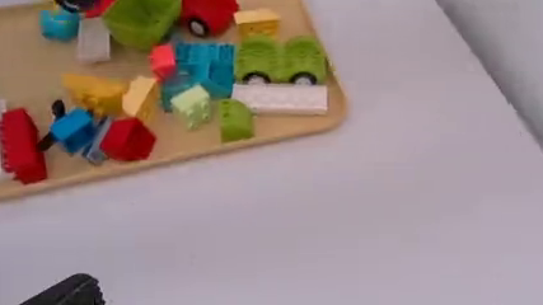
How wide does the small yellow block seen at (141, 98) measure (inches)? 1.1 in
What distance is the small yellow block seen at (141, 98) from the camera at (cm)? 46.7 cm
